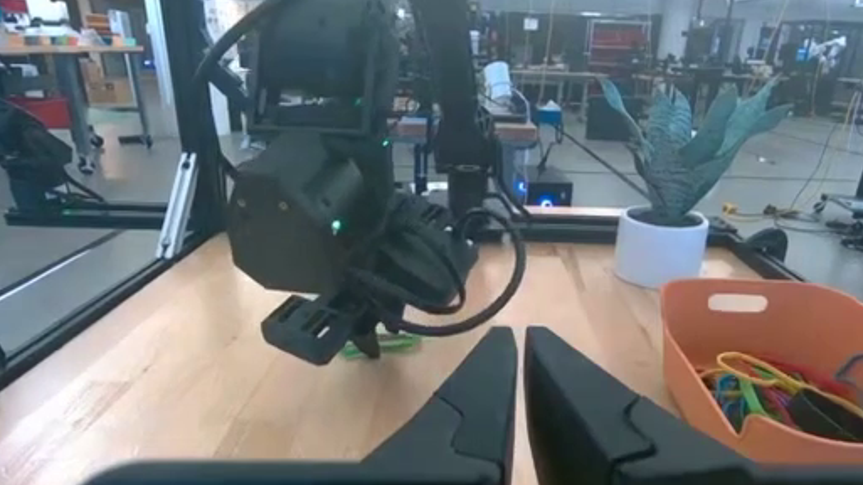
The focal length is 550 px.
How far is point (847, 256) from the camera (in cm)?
331.1
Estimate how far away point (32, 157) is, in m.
0.762
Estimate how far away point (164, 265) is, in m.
0.643
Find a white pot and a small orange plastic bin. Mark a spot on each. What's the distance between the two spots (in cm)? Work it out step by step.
White pot: at (658, 250), depth ≈ 60.2 cm
Small orange plastic bin: at (796, 324), depth ≈ 43.5 cm
Offset in the image plane ≈ 8.4 cm
Depth offset = 60.2 - 43.5 = 16.7 cm
Distance = √(offset in the image plane² + depth offset²) = √(8.4² + 16.7²) = 18.7 cm
